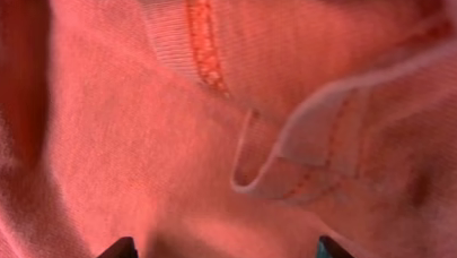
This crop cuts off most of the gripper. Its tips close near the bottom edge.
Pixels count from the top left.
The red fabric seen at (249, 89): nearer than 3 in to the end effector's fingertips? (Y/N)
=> Y
